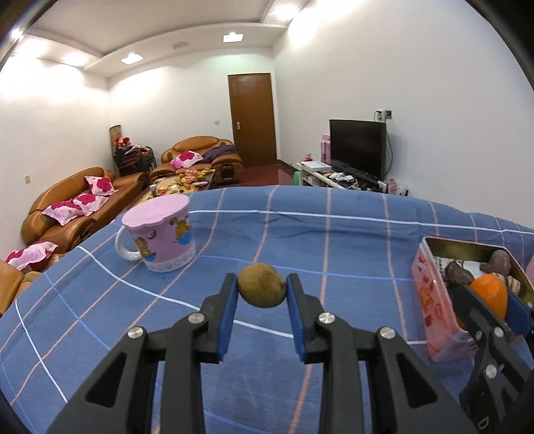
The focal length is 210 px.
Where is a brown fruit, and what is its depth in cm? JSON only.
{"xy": [262, 285], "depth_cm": 10.8}
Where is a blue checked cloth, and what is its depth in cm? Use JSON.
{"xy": [300, 234], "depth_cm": 28.9}
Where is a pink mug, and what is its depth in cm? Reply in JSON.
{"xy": [160, 240], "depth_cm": 23.8}
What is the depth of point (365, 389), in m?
0.098
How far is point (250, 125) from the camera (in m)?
3.890
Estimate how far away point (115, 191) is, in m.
2.414
